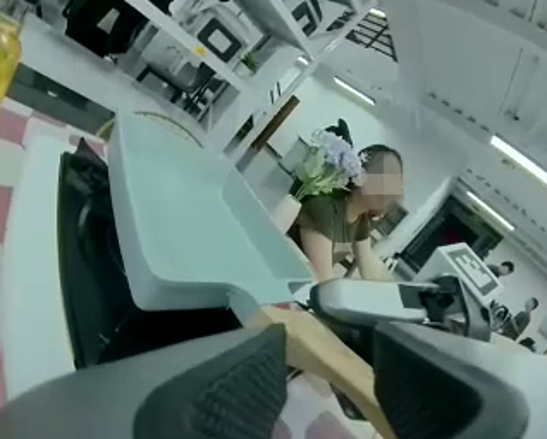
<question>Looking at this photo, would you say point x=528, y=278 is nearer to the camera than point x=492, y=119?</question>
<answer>No</answer>
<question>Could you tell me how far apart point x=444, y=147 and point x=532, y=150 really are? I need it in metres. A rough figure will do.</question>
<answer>Roughly 1.7m</answer>
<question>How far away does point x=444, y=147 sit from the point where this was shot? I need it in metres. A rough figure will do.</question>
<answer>Roughly 3.7m</answer>
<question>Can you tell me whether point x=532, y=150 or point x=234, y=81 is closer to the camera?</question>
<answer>Point x=234, y=81</answer>
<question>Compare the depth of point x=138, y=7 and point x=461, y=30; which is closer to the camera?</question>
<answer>Point x=138, y=7</answer>
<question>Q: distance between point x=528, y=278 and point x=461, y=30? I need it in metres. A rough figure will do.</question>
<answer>Roughly 4.4m</answer>
